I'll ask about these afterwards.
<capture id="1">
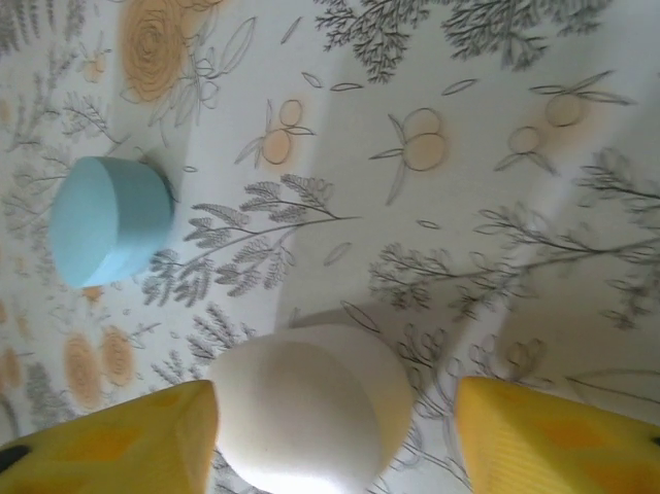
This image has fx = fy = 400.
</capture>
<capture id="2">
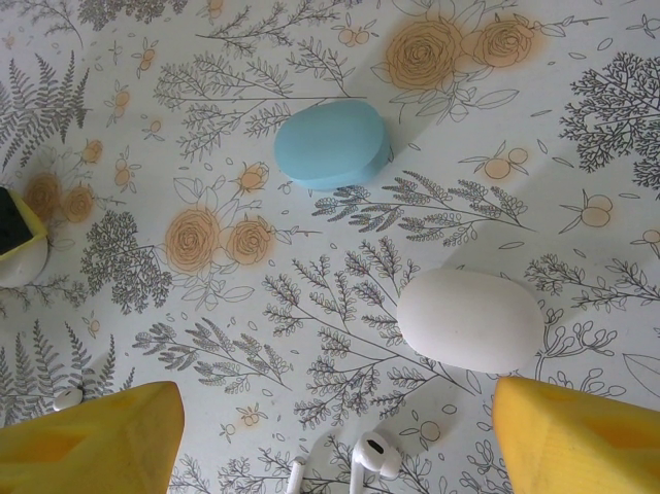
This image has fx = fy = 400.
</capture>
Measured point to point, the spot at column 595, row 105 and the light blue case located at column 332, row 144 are 124mm apart.
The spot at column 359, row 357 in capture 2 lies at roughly 204mm from the camera.
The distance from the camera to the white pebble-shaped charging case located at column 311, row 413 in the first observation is 89mm.
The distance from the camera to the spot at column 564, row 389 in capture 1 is 86mm.
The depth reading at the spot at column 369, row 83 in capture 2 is 226mm.
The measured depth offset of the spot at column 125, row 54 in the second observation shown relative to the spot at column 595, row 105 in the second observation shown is 111mm.
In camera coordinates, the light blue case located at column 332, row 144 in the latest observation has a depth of 199mm.
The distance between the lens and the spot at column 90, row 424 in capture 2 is 71mm.
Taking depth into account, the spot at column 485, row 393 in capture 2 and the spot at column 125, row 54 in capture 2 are 329mm apart.
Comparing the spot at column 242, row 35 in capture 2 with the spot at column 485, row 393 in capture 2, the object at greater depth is the spot at column 242, row 35 in capture 2.
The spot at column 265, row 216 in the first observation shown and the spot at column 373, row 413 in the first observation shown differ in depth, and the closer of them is the spot at column 373, row 413 in the first observation shown.
